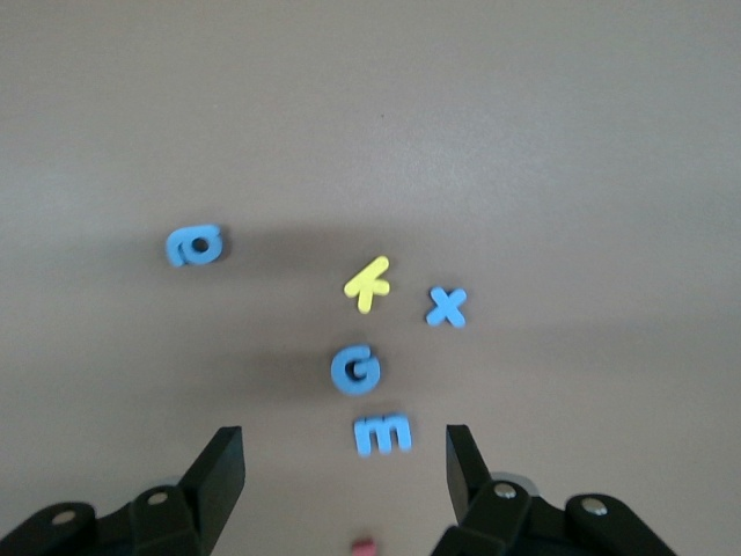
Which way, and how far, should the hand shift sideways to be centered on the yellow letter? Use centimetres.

To be in line with the yellow letter, the fingertips should slide 0.9 cm to the right.

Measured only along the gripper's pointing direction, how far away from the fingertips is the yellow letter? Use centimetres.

The fingertips would draw even with the yellow letter after a forward move of 12.4 cm.

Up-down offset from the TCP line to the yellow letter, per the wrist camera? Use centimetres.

Relative to where the jaws point in the wrist view, the yellow letter is 4.4 cm up.

